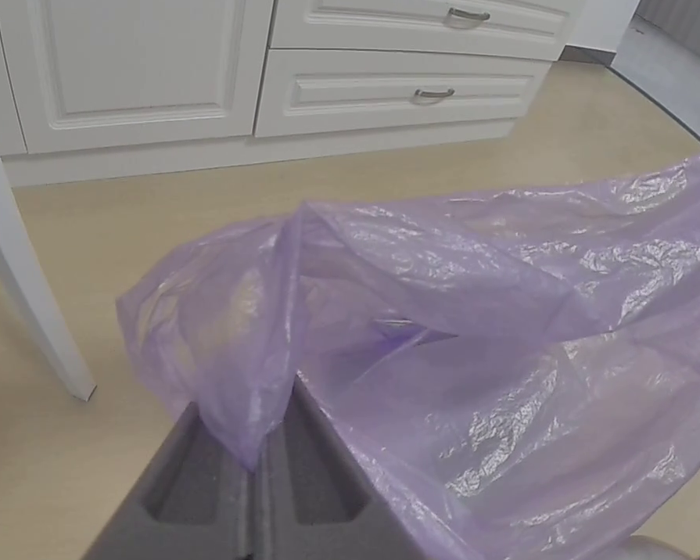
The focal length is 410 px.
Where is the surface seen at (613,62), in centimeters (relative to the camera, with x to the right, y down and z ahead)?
(173.9, -121.2, 215.8)

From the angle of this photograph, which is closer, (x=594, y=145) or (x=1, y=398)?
(x=1, y=398)

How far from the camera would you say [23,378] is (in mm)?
422

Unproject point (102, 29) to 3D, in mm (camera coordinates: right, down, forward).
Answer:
(-326, -325, 402)

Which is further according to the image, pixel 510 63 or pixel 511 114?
pixel 511 114

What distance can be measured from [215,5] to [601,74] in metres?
2.333

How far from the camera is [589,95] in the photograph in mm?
1646

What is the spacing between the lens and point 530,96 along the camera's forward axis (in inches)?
39.66

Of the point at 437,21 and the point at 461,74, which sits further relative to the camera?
the point at 461,74

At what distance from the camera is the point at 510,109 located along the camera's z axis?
3.309 ft

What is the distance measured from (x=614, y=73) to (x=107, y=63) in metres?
2.739

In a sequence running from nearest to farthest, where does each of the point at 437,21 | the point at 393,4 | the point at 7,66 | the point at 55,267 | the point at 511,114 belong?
the point at 7,66, the point at 55,267, the point at 393,4, the point at 437,21, the point at 511,114

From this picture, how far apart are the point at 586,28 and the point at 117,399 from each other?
2470mm

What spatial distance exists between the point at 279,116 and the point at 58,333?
0.527m

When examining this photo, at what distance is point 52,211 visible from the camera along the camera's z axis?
558mm

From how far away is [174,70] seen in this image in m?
0.511

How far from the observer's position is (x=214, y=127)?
2.092 feet

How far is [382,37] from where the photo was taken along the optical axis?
24.82 inches

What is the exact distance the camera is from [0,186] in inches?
6.98

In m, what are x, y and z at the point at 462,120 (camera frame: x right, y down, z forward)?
(0.289, -0.372, 0.949)

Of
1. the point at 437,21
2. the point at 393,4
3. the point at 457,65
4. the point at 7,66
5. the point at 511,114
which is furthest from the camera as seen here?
the point at 511,114

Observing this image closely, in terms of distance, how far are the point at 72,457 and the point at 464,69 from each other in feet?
3.129

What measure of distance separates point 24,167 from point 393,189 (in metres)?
0.717
